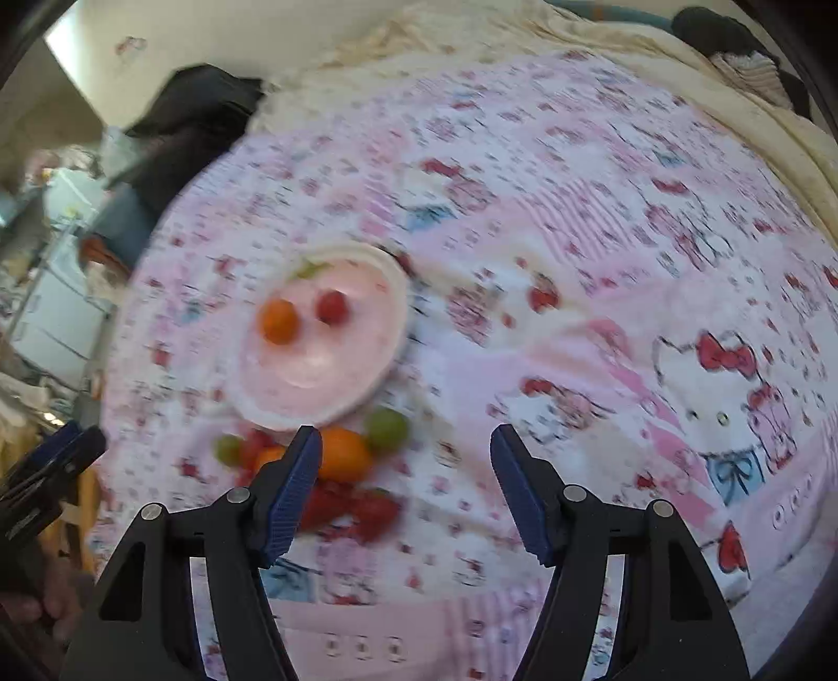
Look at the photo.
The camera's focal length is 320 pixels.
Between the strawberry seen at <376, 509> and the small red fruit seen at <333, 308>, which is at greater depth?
The small red fruit.
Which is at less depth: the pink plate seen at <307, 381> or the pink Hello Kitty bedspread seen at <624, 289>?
The pink Hello Kitty bedspread.
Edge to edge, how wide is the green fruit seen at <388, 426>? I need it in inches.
1.2 in.
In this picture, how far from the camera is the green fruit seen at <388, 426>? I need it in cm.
21.1 cm.
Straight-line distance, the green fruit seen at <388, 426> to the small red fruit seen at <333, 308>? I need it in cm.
12.7 cm.
